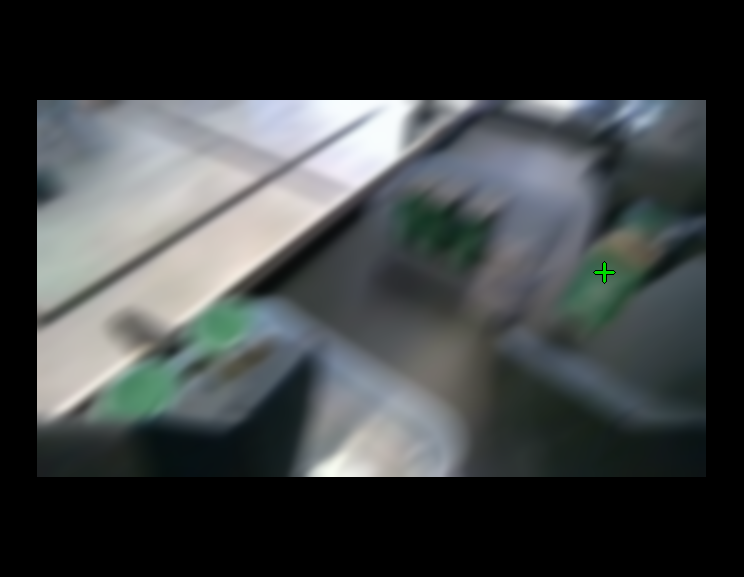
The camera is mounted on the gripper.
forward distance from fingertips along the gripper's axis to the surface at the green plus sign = 160 mm
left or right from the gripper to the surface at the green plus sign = right
